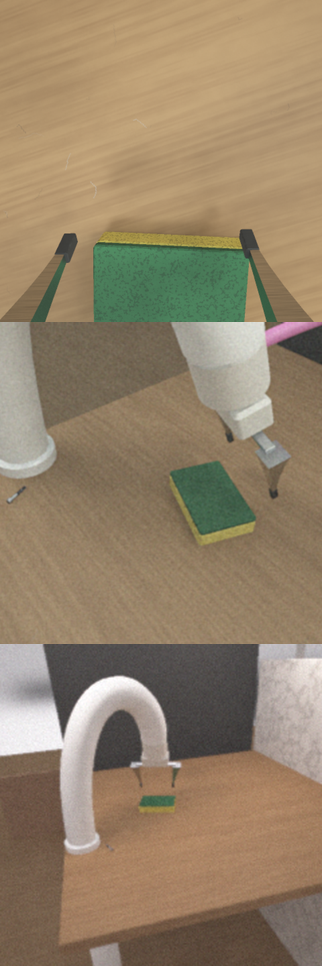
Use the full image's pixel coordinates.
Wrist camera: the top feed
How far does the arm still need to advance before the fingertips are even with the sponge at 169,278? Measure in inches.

about 0.3 in

